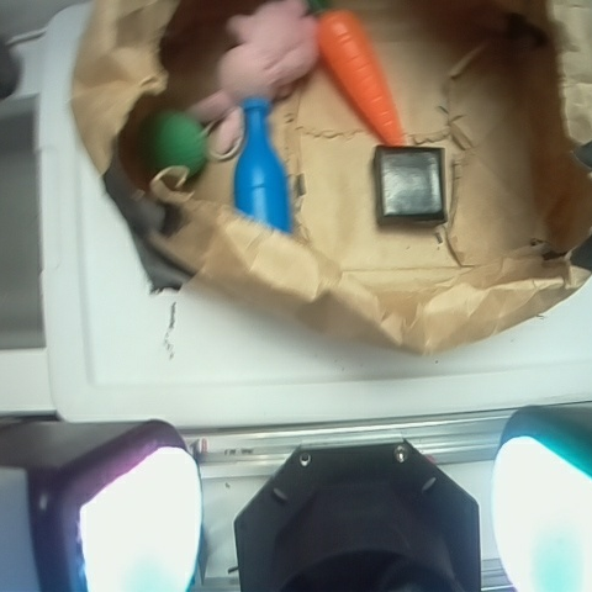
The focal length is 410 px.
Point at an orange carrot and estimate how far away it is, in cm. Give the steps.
Location: (343, 40)
Edges: (339, 82), (379, 61)
Span in the image = sqrt((379 - 339)^2 + (82 - 61)^2) = 45 px
True span ≈ 2.8 cm
Distance from the camera = focal length * true span / span in the image = 410 * 2.8 / 45 = 25.5 cm
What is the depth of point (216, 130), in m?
0.253
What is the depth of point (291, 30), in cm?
22.6
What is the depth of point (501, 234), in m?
0.262
